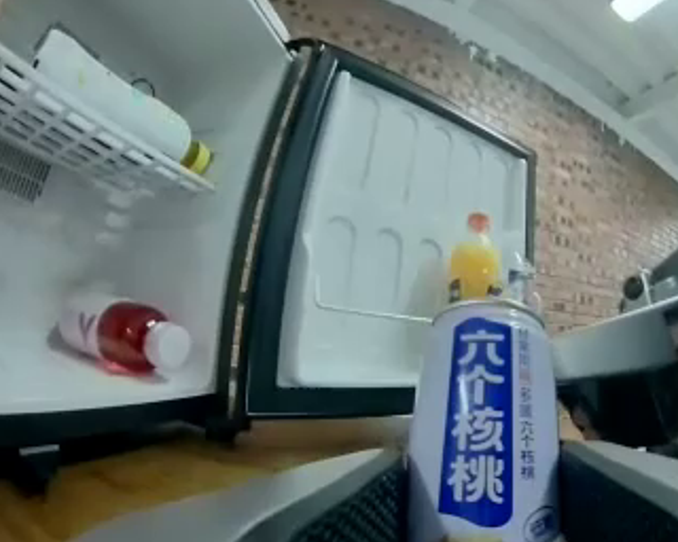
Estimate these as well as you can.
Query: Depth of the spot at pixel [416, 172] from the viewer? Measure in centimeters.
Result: Approximately 42.4 cm.
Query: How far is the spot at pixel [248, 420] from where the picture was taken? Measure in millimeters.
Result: I'd say 322 mm.
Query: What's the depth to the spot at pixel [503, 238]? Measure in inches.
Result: Its depth is about 16.1 in.
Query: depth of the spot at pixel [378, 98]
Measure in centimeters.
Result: 42.3 cm from the camera.
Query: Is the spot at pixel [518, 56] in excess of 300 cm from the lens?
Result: no
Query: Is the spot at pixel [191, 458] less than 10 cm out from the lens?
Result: no
